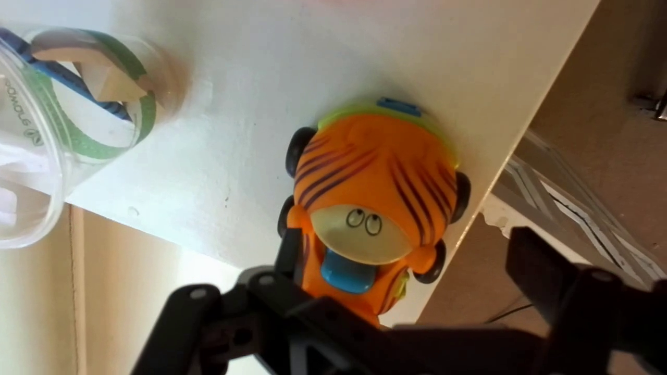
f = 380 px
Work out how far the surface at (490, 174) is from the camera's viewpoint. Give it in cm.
21.0 cm

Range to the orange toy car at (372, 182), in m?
0.166 m

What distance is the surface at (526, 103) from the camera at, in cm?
19.1 cm

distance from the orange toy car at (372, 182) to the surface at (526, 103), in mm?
93 mm

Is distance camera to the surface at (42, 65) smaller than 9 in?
yes

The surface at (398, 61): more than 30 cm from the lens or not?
no

